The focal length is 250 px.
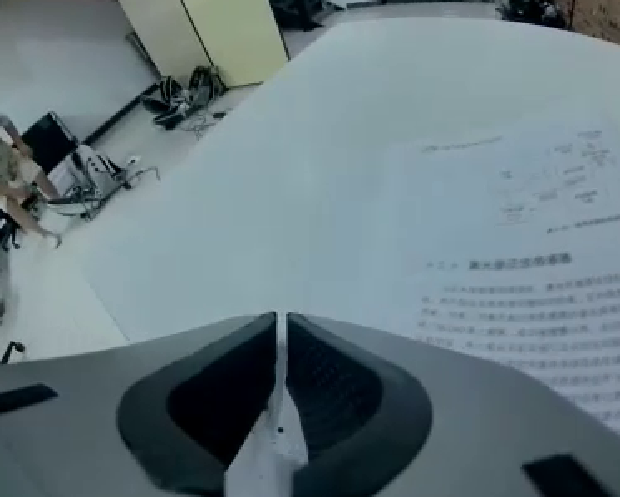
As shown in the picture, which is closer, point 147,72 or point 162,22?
point 162,22

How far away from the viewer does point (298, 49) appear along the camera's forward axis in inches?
100.45

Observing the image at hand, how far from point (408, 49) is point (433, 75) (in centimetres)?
9.4

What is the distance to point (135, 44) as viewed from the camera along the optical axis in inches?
101.76

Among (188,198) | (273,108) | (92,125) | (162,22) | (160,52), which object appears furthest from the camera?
(92,125)

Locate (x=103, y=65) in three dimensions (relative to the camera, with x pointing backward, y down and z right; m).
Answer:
(-2.370, -2.605, -3.088)

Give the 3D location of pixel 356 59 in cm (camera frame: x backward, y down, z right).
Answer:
(-27.6, -25.0, 6.9)

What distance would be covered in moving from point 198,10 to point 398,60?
100.05 inches

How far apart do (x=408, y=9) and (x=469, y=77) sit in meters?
4.526

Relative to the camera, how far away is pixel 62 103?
2.122 meters

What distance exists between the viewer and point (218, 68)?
2.077m

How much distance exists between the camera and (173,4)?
145.8 centimetres

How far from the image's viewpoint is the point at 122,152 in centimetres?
219.3

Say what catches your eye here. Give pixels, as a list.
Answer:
- pages [582, 258]

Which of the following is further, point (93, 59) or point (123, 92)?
point (123, 92)

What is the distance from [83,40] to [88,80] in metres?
0.622

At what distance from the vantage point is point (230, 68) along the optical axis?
6.725 ft

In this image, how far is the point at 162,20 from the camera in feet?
5.368
